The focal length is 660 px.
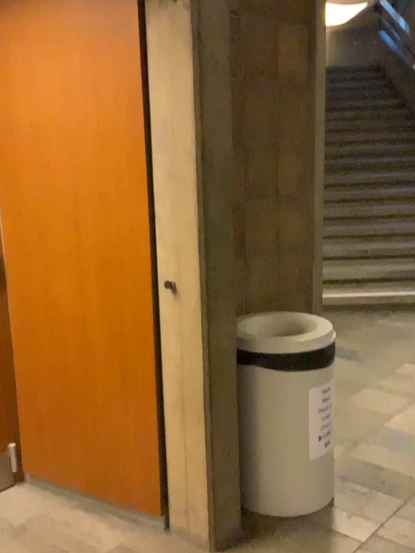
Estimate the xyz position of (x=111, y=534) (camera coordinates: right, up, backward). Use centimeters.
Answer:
(-37, -99, -251)

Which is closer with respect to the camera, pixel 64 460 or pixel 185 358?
pixel 185 358

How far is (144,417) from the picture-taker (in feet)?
8.12

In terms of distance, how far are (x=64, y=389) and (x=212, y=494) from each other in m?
0.74

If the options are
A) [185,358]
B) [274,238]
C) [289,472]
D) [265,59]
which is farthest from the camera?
[274,238]

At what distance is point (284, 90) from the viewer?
9.91 feet

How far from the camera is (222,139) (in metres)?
2.22

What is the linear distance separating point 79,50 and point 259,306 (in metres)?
1.43

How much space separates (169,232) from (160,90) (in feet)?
1.56

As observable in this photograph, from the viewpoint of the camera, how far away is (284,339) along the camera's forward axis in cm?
255

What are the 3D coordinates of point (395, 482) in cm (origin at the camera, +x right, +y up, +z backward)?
(81, -89, -288)

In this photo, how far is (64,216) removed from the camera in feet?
8.25

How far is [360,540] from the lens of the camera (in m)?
2.47

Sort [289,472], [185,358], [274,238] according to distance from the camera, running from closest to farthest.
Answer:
[185,358]
[289,472]
[274,238]

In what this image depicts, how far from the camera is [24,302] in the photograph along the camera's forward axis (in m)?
2.71

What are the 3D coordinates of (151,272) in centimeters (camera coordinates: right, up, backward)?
(-20, 1, -236)

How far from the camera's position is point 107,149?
2.35m

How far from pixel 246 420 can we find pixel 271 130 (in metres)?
1.30

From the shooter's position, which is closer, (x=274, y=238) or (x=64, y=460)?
(x=64, y=460)

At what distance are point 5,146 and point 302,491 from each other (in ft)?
5.97

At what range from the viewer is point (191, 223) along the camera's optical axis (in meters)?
2.19

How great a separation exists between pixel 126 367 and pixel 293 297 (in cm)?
109

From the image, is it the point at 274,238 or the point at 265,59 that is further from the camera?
the point at 274,238
